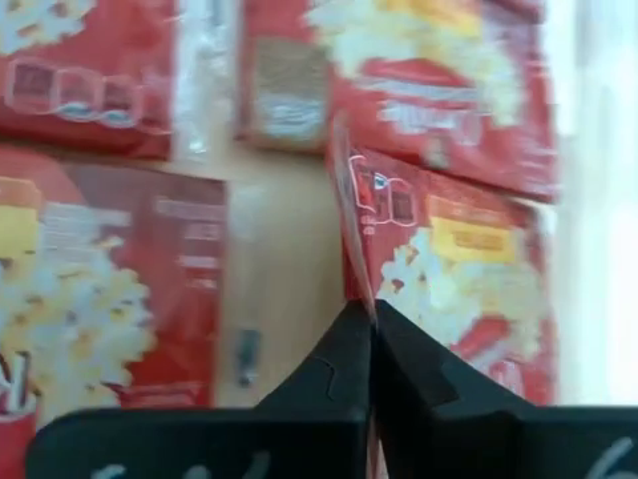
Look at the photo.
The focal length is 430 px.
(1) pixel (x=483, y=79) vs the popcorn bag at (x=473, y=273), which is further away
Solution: Pixel (x=483, y=79)
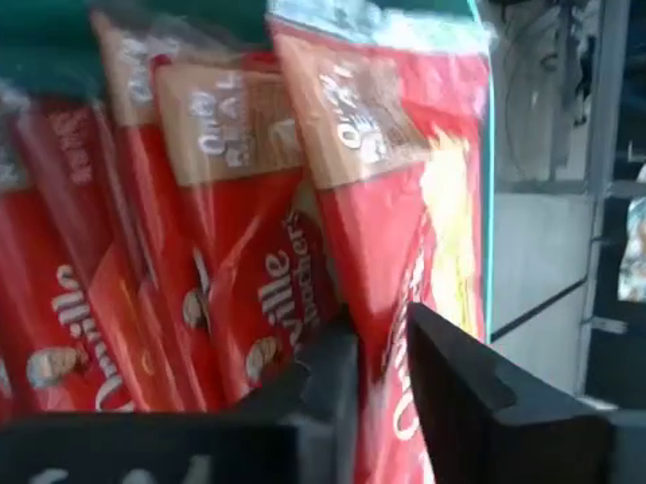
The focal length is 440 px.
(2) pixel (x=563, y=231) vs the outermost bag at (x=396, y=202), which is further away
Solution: Pixel (x=563, y=231)
